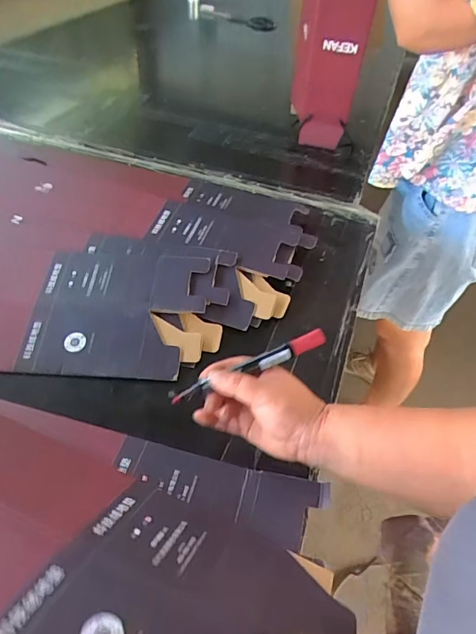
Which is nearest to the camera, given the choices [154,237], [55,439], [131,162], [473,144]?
[55,439]

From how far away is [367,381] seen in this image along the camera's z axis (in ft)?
5.100

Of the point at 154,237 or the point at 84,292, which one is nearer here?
the point at 84,292

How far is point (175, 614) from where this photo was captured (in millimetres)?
314

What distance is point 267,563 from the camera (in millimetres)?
373

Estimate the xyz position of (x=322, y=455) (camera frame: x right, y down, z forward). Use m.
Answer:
(0.077, 0.127, 0.396)

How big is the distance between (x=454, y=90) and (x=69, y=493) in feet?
2.583

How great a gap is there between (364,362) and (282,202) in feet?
2.984

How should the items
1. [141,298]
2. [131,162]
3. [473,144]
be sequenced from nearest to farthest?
[141,298]
[473,144]
[131,162]

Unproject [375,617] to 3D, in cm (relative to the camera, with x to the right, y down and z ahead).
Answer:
(33.8, 74.1, 106.9)

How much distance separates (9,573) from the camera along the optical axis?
0.320 m

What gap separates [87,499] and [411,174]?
0.730 m

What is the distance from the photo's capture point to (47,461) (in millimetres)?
424

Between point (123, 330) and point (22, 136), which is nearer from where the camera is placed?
point (123, 330)

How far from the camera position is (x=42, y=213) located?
2.325ft

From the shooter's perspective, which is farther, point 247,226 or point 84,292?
point 247,226

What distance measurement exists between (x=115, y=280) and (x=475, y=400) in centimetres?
222.5

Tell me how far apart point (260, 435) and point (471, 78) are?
0.651m

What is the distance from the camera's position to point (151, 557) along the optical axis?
346mm

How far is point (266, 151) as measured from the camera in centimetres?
98.3

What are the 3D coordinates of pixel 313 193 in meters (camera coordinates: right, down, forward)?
(0.145, -0.236, 0.829)

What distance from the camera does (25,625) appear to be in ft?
0.922

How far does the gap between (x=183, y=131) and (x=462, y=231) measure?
0.671m
